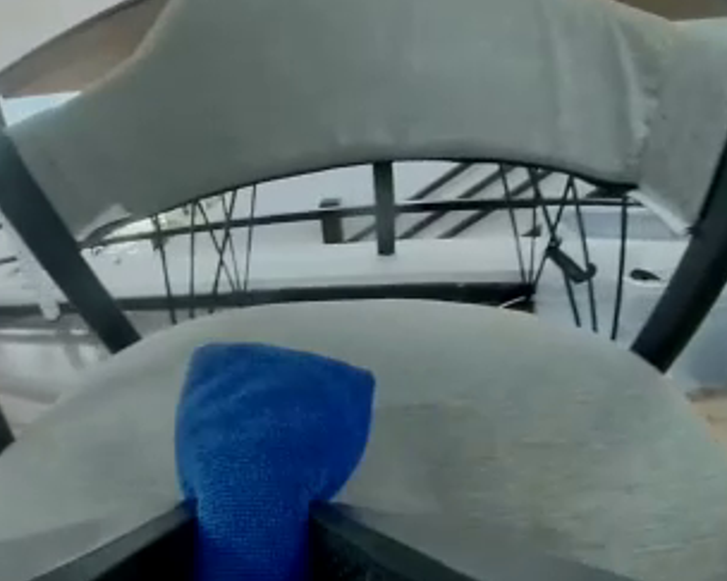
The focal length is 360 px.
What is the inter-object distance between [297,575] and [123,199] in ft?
0.988

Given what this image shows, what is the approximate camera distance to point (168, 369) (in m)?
0.213

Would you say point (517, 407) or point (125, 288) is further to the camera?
point (125, 288)

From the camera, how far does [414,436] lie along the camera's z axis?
165 mm

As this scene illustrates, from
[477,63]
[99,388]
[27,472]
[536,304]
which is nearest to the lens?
[27,472]

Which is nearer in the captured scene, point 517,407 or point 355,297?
point 517,407

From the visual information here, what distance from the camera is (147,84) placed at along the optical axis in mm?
253

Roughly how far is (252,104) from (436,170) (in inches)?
87.14

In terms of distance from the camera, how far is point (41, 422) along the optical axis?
6.37 inches

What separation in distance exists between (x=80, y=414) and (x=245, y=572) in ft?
0.583

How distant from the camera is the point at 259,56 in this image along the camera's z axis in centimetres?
28.9

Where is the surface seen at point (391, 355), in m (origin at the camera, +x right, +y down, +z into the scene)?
(0.017, 0.039, 0.224)

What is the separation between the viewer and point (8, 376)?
812 mm

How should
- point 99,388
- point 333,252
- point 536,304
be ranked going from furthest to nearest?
point 333,252
point 536,304
point 99,388

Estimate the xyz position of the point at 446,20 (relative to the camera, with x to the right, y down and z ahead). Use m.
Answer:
(0.079, -0.219, 0.275)

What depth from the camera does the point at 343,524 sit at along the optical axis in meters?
0.079

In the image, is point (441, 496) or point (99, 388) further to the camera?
point (99, 388)

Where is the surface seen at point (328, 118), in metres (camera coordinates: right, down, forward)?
(-0.026, -0.158, 0.322)

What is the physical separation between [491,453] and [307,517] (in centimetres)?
10.2

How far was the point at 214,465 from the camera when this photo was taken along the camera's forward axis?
8.6cm

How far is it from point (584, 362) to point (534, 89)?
20.2 centimetres

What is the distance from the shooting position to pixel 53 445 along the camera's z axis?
14.5 centimetres
